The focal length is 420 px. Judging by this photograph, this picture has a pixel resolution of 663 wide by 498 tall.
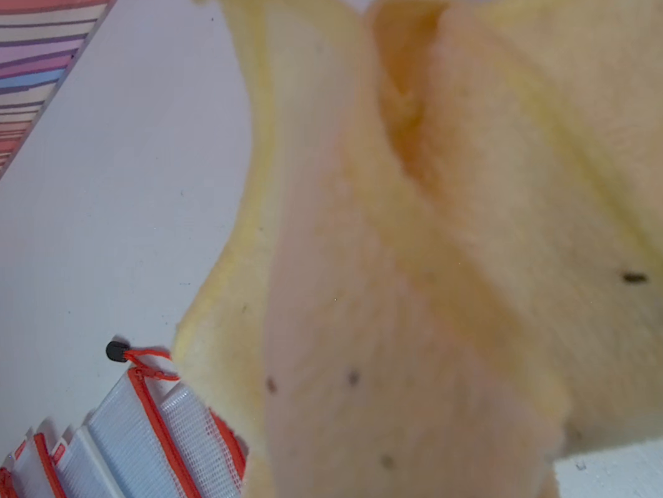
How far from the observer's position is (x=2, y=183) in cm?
46.7

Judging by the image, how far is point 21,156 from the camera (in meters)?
0.452

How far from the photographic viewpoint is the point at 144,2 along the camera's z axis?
0.379m

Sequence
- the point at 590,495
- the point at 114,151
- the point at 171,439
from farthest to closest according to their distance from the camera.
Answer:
the point at 114,151 > the point at 171,439 > the point at 590,495

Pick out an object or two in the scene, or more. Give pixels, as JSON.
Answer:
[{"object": "hanging cloth", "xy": [442, 277]}]

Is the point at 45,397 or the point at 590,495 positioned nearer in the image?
the point at 590,495

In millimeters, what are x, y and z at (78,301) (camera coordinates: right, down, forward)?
(-218, 44, 394)

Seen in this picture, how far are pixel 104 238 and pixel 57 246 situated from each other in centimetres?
6.5

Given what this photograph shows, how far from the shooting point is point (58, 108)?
0.427 meters

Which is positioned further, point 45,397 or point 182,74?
point 45,397

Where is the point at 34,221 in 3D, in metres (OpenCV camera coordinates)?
(-0.279, -0.023, 0.436)

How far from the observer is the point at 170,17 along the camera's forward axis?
36.2cm

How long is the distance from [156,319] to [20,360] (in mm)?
187

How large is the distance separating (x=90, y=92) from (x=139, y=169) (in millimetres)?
96

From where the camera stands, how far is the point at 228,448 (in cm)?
29.6

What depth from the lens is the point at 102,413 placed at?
0.366 metres

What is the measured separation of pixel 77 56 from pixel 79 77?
42 millimetres

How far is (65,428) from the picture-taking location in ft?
1.280
